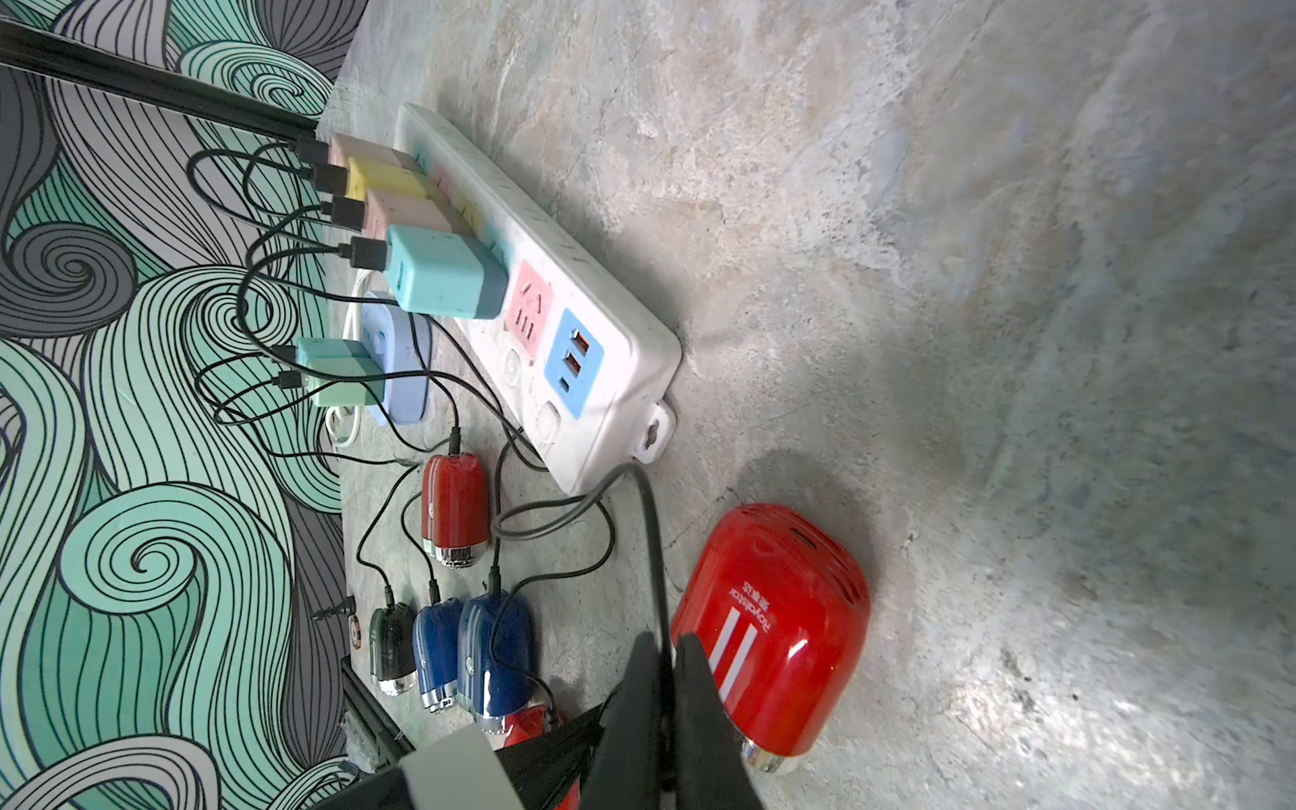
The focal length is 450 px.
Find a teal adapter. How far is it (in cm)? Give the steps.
Pixel: (447, 277)
Opposite edges: (438, 315), (450, 233)
Size in pixels = √((450 - 438)² + (315 - 233)²) = 83 px
Physical size ≈ 4.0 cm
Distance from the camera = focal length × physical size / size in pixels = 450 × 4.0 / 83 = 21.7 cm
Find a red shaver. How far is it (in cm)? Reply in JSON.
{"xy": [776, 597], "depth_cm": 13.0}
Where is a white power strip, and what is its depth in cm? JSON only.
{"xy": [578, 356], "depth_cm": 18.9}
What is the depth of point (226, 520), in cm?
58.5
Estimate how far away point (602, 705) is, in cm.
22.3
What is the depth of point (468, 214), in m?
0.254
